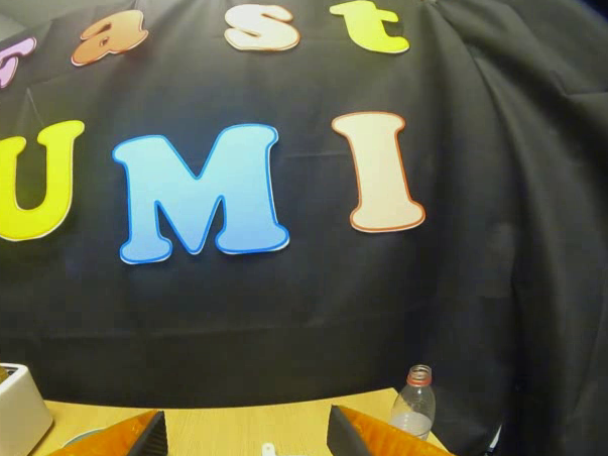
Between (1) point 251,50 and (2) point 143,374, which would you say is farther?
(1) point 251,50

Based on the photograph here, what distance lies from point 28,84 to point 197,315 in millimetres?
853

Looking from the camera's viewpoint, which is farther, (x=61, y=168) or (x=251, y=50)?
(x=251, y=50)

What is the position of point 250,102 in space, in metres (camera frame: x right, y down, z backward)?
(-0.104, -0.319, -0.665)

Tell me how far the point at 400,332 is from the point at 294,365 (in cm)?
25.0

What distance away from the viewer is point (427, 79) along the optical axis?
752 millimetres

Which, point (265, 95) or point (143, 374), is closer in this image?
point (143, 374)

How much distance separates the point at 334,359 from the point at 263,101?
2.139 feet

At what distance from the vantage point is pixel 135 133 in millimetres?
611

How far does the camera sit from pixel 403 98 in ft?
2.401

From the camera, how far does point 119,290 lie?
57.1cm

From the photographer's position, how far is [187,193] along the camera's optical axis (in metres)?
0.618

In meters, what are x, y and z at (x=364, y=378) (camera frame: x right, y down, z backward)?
(0.149, 0.370, -0.643)

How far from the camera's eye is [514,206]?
2.186ft

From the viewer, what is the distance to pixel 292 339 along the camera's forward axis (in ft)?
2.049

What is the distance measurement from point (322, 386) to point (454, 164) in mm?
650

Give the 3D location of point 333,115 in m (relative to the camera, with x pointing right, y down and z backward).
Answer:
(0.074, -0.288, -0.693)

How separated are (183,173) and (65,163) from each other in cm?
28.5

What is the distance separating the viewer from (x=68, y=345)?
53.0cm

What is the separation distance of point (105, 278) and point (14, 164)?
0.416 m

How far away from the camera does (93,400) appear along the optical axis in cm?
52.5
